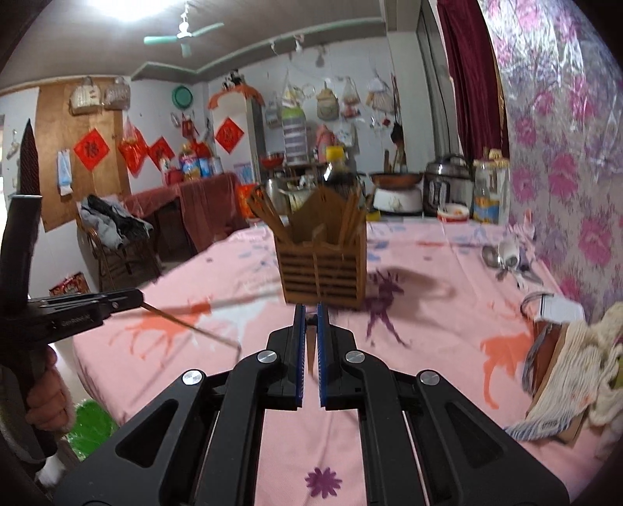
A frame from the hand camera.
Query: Tell me: the spot at pixel x=208, y=113 or the spot at pixel x=127, y=378, which is nearer the camera? Format: JSON
Result: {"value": "spot at pixel x=127, y=378"}
Query: Please report the distance between the lens and the spot at pixel x=287, y=91. I need it in metres. Roughly is fine. Format: JSON
Result: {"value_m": 2.4}
Query: Given the spot at pixel x=285, y=155 and the spot at pixel x=332, y=188, return the one closer to the camera. Format: JSON
Result: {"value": "spot at pixel x=332, y=188"}
Query: At what distance from the camera does the spot at pixel x=236, y=148 appear (metres)? Roughly is fine. Format: JSON
Result: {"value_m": 2.5}
